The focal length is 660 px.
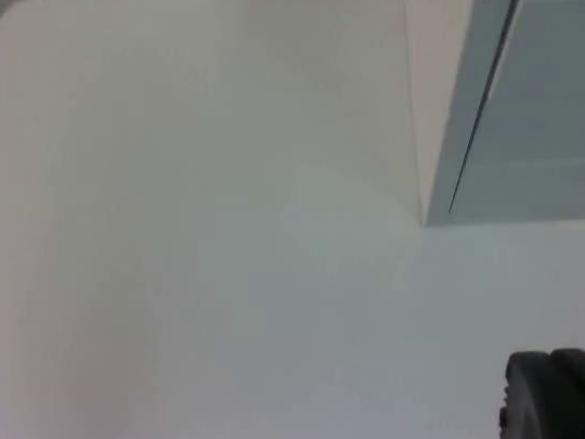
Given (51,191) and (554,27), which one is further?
(51,191)

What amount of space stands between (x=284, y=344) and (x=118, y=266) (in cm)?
14.6

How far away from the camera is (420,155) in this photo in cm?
49.6

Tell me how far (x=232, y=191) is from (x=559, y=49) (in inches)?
11.69

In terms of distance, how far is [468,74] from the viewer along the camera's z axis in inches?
12.07

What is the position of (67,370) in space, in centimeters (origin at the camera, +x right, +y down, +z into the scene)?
(-16.4, 11.0, 48.7)

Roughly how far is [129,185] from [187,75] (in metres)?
0.116

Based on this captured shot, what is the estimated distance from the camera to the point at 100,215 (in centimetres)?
53.9

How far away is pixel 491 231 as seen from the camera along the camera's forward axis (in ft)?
1.627

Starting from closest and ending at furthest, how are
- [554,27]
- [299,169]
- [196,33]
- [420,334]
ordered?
[554,27] → [420,334] → [299,169] → [196,33]

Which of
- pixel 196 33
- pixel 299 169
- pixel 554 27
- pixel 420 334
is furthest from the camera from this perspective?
pixel 196 33

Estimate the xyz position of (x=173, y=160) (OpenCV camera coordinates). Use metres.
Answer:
(-0.099, -0.049, 0.553)

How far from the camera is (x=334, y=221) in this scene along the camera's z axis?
20.24 inches

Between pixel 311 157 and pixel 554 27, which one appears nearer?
pixel 554 27

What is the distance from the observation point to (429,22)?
1.315 ft

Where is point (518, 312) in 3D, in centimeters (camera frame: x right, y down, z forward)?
(15.8, 6.5, 46.9)

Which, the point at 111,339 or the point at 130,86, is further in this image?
the point at 130,86

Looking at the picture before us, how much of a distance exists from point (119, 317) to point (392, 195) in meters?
0.228

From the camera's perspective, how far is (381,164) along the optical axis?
0.530 metres

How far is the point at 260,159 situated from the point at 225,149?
3.2 centimetres

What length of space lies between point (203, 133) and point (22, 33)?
8.61 inches

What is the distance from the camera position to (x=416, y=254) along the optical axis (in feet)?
1.626

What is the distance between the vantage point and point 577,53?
0.298 metres
